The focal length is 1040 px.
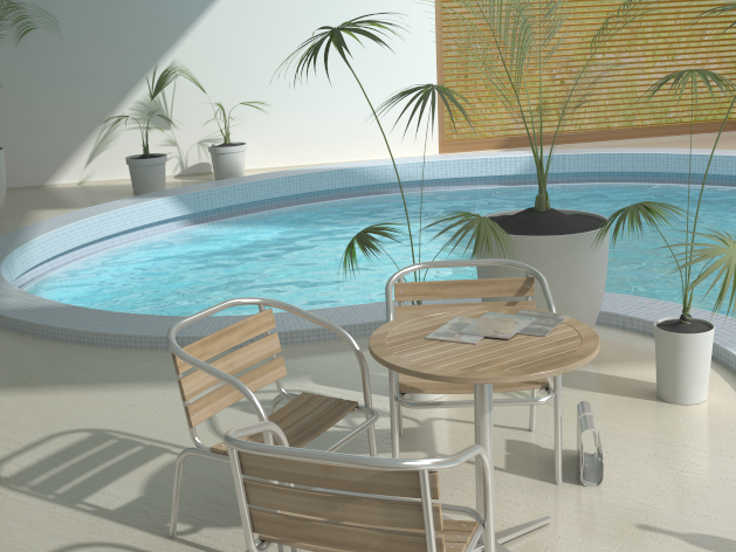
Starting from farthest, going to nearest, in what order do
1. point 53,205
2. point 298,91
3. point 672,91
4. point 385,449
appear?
point 672,91, point 298,91, point 53,205, point 385,449

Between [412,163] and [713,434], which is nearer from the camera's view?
[713,434]

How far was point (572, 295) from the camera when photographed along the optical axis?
495 centimetres

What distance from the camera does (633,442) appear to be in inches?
163

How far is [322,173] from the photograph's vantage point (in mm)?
10796

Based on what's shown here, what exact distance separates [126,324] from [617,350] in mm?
2627

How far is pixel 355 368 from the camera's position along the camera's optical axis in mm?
5096

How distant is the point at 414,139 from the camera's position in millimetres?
11847

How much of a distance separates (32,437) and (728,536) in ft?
9.20

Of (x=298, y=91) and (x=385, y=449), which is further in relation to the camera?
(x=298, y=91)

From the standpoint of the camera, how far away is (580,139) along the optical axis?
1245 centimetres

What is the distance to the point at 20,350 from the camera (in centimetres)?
561

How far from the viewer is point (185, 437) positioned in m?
4.36

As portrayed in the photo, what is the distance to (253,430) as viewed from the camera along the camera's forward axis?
9.00ft

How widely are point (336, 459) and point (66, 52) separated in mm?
9419

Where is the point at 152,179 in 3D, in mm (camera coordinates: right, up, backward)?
(-2144, 961, -10266)

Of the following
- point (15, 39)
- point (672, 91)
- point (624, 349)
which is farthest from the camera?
point (672, 91)

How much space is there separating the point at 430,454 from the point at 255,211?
22.1 feet

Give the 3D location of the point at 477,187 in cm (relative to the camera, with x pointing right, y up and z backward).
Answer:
(119, 96, -1127)

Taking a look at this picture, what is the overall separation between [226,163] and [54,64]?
6.87 feet

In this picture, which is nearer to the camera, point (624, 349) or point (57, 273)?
point (624, 349)

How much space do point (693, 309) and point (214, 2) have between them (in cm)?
713

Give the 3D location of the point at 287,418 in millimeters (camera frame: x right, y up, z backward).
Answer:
(-280, -492, -3591)
